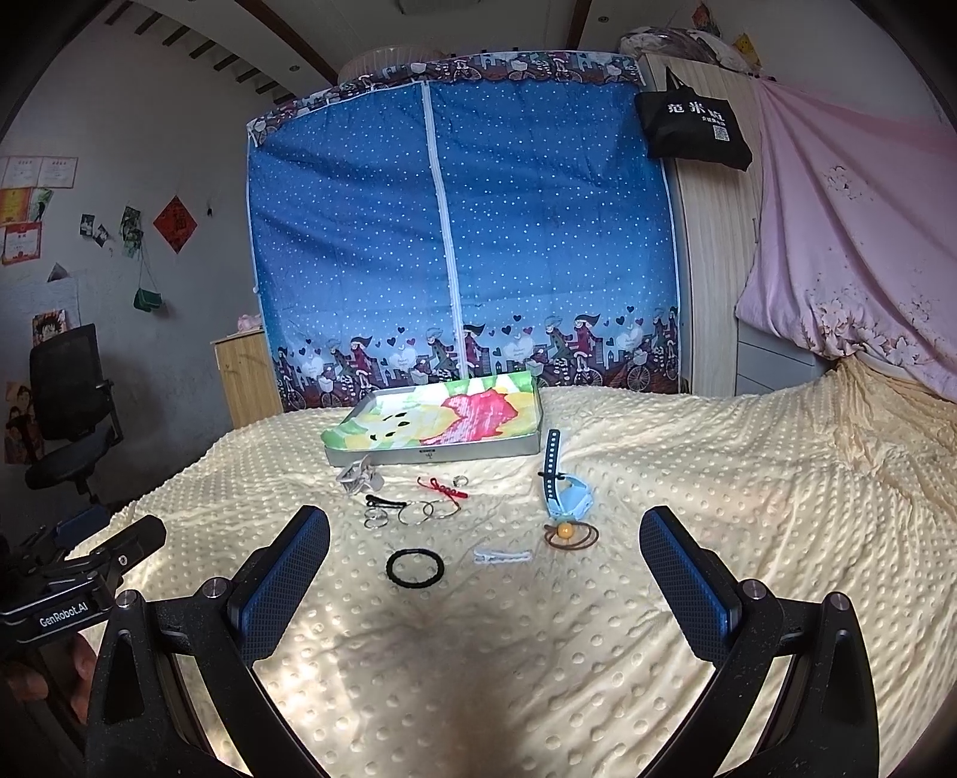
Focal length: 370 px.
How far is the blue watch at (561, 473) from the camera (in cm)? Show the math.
Actual span ≈ 10.6 cm
Edge pixels: (550, 429), (574, 519)
Span in the image = √((574 - 550)² + (519 - 429)²) = 93 px
Distance from the camera = focal length × actual span / span in the image = 370 × 10.6 / 93 = 42.2 cm
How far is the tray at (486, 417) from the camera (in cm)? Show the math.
Actual span ≈ 38.6 cm
Edge pixels: (322, 438), (541, 411)
Span in the image = √((541 - 322)² + (438 - 411)²) = 221 px
Distance from the camera = focal length × actual span / span in the image = 370 × 38.6 / 221 = 64.6 cm
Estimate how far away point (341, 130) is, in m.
0.997
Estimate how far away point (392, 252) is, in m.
1.124
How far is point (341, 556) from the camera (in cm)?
35.3
